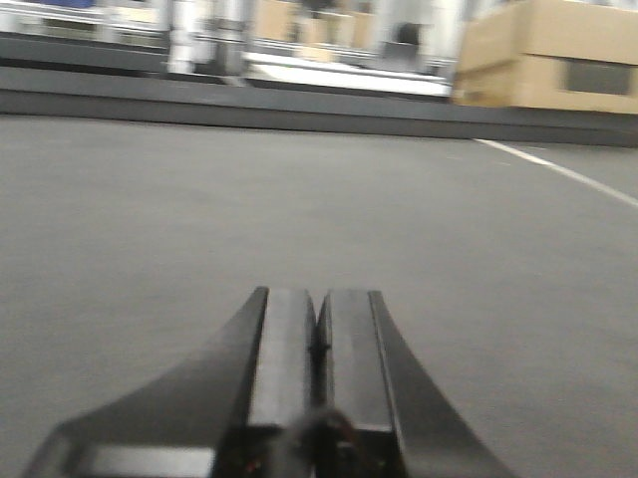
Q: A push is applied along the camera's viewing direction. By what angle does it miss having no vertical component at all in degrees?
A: Roughly 24 deg
